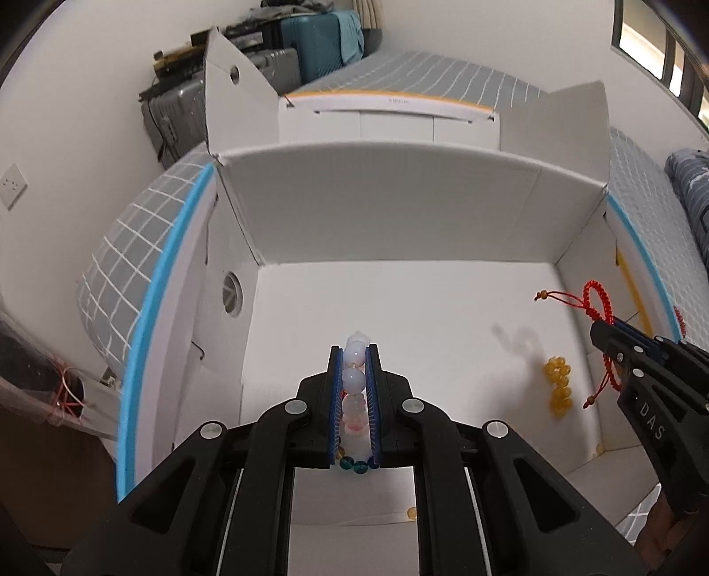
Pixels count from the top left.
What's the z-distance of the point at column 140, row 184 from the camera? No need to be exact. around 60 centimetres
Judging from the image, how far is the point at column 140, row 184 from the point at column 531, row 224? No need to be exact. around 94 centimetres
How far is the point at column 531, row 224 from where the picture was taken? No need to be exact. around 21 centimetres
Please report the distance between the lens and the point at column 513, row 378. No need to be exact. around 19 centimetres
Give an estimate of the distance between the point at column 562, row 247 and the point at column 513, row 378. No need to be exact. around 16 centimetres
In terms of depth, which comes first from the camera: the point at column 344, row 164 or the point at column 562, row 247? the point at column 344, row 164
